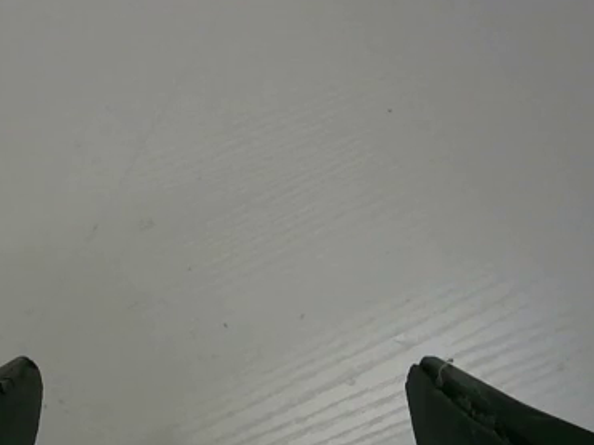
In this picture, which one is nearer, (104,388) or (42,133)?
(104,388)

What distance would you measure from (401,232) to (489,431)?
15.5 centimetres

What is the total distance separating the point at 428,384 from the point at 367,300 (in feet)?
0.358

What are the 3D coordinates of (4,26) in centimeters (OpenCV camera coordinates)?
(-14.5, -9.7, 30.5)

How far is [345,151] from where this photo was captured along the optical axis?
10.65 inches

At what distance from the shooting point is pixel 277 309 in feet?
0.799

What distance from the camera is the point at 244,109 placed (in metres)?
0.281

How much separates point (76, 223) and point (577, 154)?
0.207 metres

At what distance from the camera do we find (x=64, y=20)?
1.001ft

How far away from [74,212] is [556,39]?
220 millimetres

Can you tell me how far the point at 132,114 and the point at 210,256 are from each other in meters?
0.079

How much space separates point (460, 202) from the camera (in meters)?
0.260

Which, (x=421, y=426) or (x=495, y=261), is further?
(x=495, y=261)

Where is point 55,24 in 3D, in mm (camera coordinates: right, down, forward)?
(-118, -96, 304)

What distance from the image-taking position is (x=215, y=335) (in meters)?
0.240

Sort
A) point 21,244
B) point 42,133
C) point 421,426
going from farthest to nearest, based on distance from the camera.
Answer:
point 42,133
point 21,244
point 421,426

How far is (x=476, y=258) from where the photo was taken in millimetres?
250

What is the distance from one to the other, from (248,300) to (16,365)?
0.407ft

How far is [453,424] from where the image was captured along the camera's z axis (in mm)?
119

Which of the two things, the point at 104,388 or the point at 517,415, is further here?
the point at 104,388

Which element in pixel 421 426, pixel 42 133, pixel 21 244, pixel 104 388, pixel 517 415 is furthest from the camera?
pixel 42 133

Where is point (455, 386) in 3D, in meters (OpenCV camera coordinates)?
(0.030, 0.032, 0.122)

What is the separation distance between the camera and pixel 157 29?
300mm
